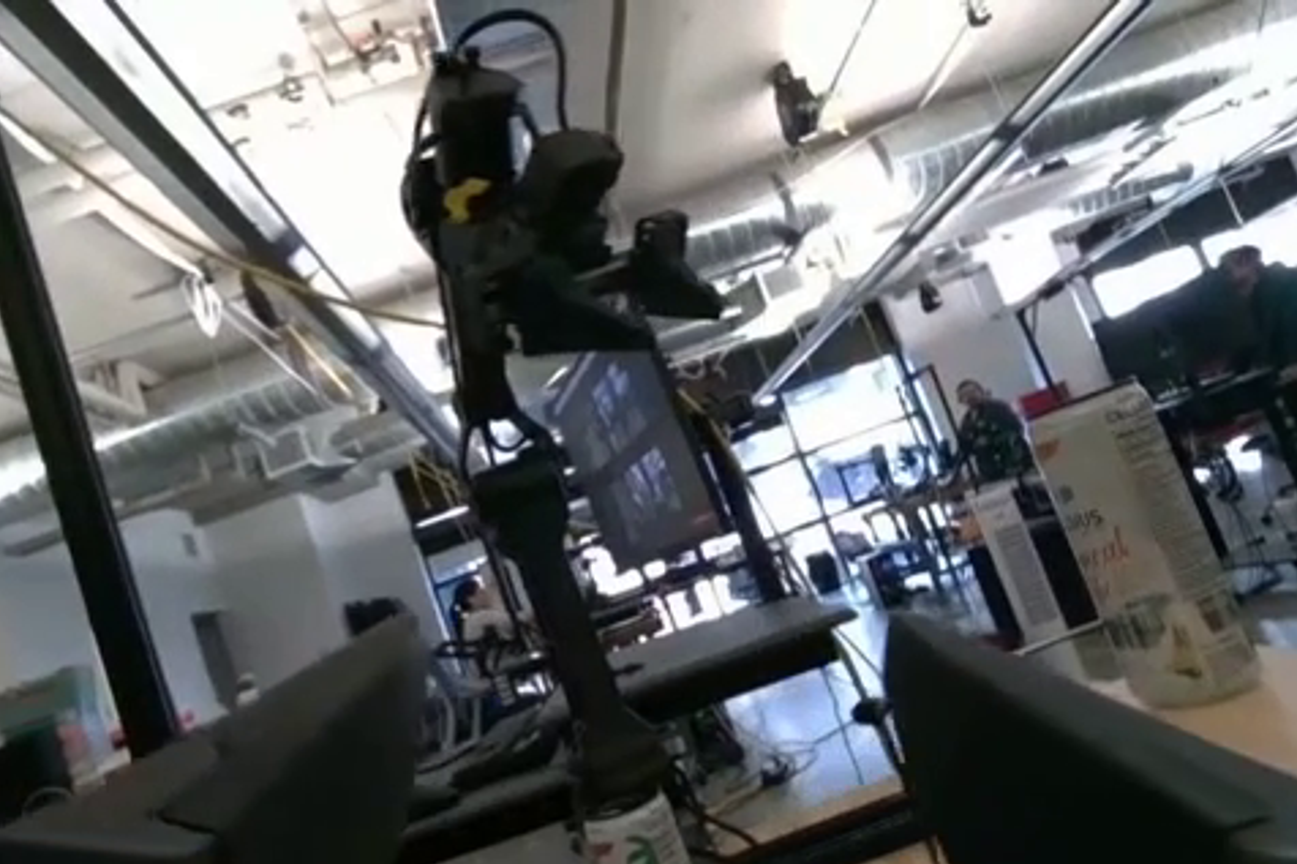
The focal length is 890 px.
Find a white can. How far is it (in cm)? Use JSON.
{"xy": [1107, 459], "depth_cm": 42.8}
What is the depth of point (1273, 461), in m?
4.192
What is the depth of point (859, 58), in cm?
383.2
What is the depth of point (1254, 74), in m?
4.464
